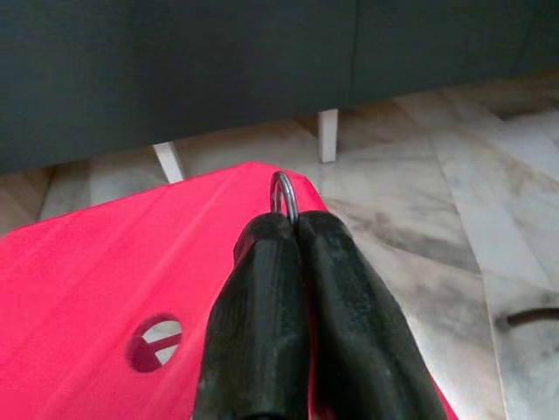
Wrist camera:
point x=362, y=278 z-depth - 63 millimetres
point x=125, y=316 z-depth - 198 millimetres
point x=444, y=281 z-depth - 675 millimetres
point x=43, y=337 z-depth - 196 millimetres
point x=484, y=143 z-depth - 920 millimetres
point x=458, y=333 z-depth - 608 millimetres
